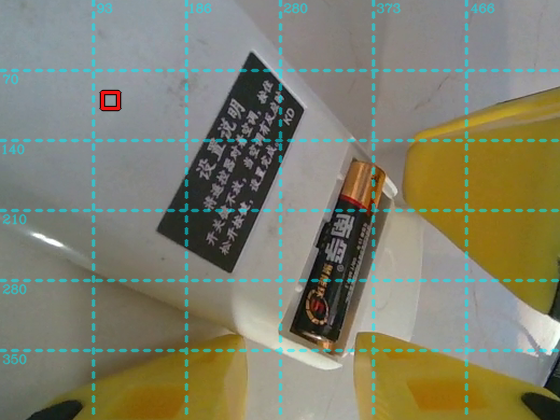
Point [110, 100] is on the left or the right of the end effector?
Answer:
Left
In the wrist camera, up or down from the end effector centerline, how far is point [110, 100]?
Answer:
Up by 2.3 inches
